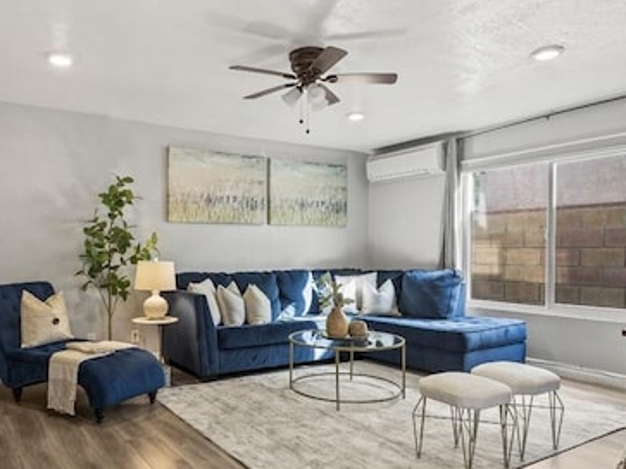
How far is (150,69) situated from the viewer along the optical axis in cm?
362

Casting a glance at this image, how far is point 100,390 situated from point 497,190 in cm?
445

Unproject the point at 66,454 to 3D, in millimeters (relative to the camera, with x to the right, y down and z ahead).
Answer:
(-1359, 1212, 2621)

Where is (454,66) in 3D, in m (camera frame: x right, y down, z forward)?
(0.94, -1.15, 3.88)

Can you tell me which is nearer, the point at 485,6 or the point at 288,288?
the point at 485,6

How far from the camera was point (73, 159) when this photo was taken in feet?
14.9

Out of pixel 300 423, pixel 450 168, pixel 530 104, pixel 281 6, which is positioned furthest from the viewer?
pixel 450 168

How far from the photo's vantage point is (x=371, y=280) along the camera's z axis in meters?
5.81

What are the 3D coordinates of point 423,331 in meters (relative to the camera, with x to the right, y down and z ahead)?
(0.96, 0.88, 4.77)

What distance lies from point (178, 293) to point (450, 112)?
9.91 feet

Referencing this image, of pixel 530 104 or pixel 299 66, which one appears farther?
pixel 530 104

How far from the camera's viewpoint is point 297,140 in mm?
6149

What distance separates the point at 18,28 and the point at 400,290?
14.0 ft

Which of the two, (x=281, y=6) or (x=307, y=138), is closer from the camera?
(x=281, y=6)

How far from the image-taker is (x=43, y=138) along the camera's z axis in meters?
4.38

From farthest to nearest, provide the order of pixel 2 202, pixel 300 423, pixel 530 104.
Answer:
pixel 530 104 → pixel 2 202 → pixel 300 423

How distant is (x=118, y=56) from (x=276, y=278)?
279 centimetres

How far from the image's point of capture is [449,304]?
5.34 meters

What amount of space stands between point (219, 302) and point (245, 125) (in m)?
1.83

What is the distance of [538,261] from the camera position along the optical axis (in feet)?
17.8

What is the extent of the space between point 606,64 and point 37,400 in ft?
15.4

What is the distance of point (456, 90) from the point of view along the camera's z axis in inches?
175

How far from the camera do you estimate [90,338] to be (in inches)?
178
